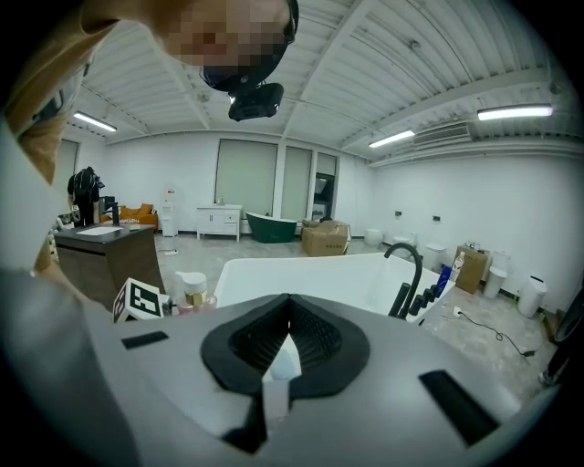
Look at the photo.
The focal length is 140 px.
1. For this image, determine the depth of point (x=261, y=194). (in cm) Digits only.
353.4
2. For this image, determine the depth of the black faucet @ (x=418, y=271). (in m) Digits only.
0.373
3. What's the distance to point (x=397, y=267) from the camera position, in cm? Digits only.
103.5
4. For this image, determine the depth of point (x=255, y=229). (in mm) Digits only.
3088
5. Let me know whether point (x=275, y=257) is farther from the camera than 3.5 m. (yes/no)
no
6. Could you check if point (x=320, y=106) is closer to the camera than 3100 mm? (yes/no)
yes
